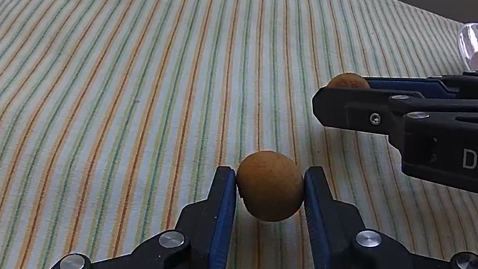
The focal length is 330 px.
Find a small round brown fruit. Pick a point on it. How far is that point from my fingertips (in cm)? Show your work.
Where the fingertips would meet: at (269, 178), depth ≈ 13.1 cm
Small round brown fruit: at (269, 176), depth ≈ 11.2 cm
Forward = object depth - fingertip depth = 11.2 - 13.1 = -1.9 cm
Right of the fingertips ≈ 0.0 cm
Down from the fingertips ≈ -0.5 cm
Distance = √(forward² + right² + down²) = √((-1.9)² + 0.0² + (-0.5)²) = 2.0 cm
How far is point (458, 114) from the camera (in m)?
0.086
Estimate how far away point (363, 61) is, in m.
0.226
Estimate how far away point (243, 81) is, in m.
0.184
